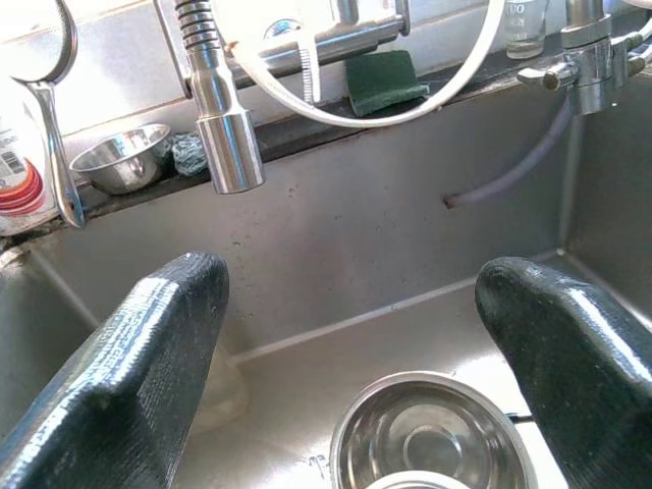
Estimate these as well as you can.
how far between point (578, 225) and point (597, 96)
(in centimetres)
about 23.1 centimetres
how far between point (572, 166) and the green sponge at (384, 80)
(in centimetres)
about 20.9 centimetres
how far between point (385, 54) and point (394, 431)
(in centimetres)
about 32.3 centimetres
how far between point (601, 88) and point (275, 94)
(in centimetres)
about 21.6 centimetres
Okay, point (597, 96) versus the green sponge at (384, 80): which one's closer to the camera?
point (597, 96)
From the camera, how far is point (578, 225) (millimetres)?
about 432 millimetres
